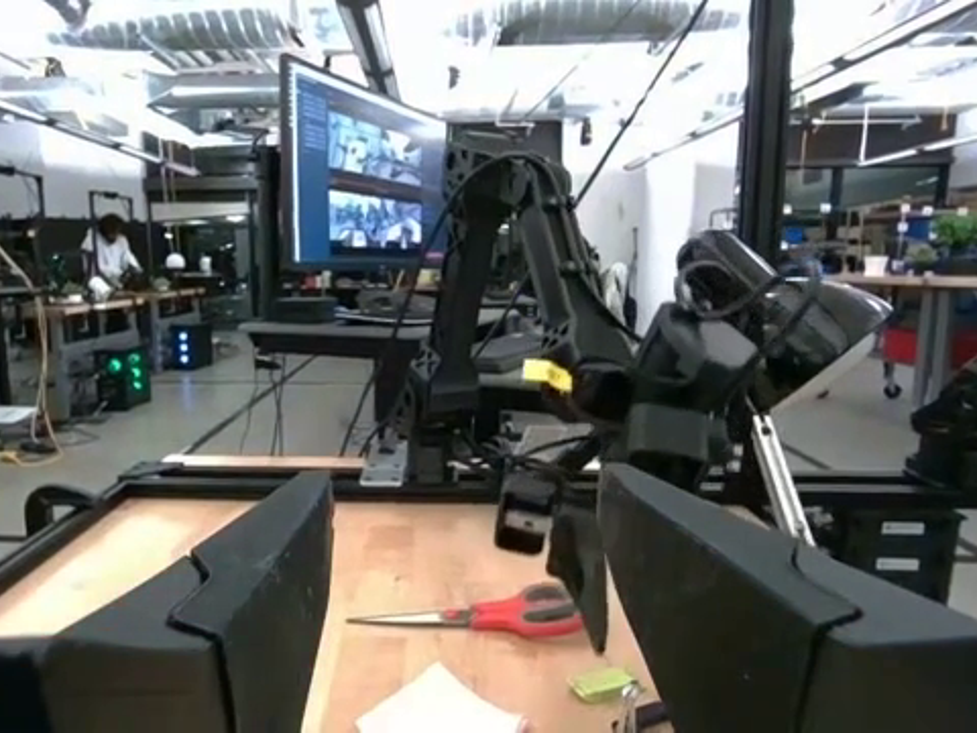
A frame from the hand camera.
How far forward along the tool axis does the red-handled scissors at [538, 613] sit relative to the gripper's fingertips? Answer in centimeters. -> Approx. 31.3 centimeters
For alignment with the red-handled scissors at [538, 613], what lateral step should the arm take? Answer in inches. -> Right 3.7 inches
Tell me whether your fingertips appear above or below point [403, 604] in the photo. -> Above
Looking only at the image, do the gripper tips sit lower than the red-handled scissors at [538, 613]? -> No
